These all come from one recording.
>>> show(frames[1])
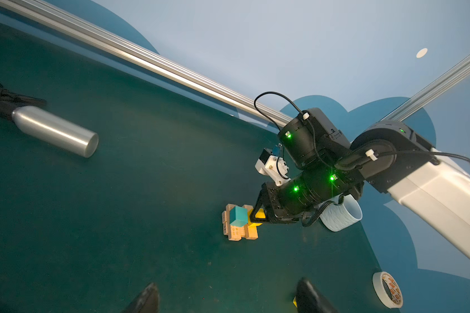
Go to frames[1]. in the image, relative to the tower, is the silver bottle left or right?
left
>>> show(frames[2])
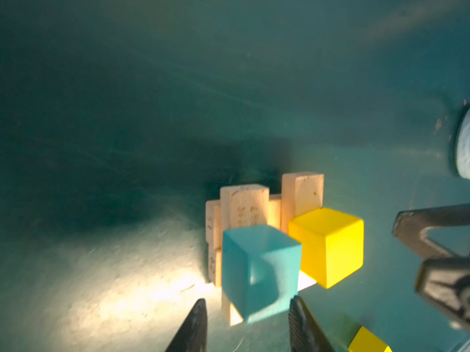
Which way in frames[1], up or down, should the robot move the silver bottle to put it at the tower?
down
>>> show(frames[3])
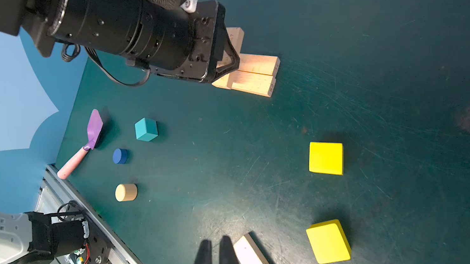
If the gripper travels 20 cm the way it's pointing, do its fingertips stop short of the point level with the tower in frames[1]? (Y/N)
Y
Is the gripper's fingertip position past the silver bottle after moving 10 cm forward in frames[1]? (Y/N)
N
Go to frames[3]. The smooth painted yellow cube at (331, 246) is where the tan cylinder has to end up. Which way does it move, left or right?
right
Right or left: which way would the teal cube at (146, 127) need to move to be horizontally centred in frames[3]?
right
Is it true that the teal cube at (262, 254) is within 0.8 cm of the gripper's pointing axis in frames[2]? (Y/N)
N
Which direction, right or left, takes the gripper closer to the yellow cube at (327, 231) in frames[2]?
right
